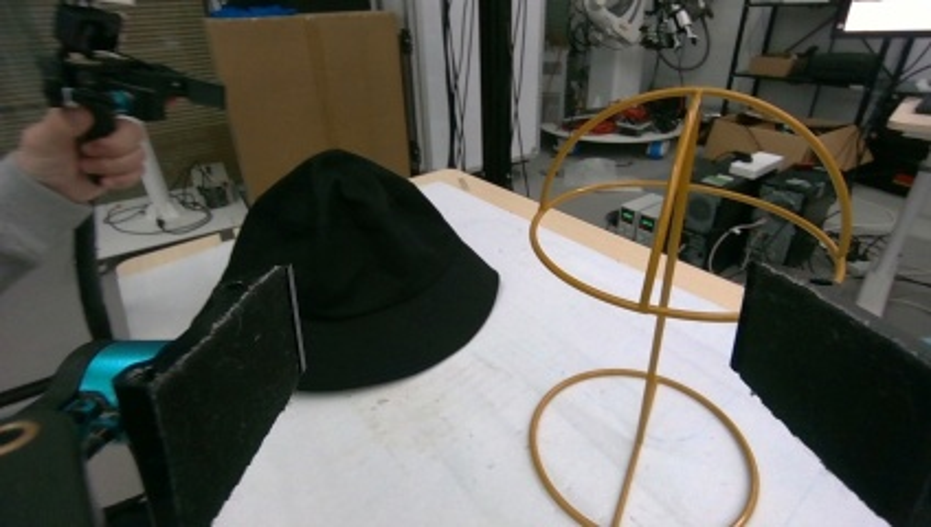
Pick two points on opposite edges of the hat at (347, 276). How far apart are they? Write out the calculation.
True size ≈ 22.4 cm
Edge pixels: (267, 191), (431, 365)
Size in the image = √((431 - 267)² + (365 - 191)²) = 239 px
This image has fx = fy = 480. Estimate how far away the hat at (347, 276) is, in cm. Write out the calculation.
Depth = focal length × true size / size in the image = 480 × 22.4 / 239 = 45.0 cm
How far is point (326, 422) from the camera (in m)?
0.39
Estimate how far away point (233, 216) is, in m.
2.23
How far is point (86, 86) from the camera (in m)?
0.36
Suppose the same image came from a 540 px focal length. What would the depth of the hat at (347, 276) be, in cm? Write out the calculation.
Depth = focal length × true size / size in the image = 540 × 22.4 / 239 = 50.6 cm
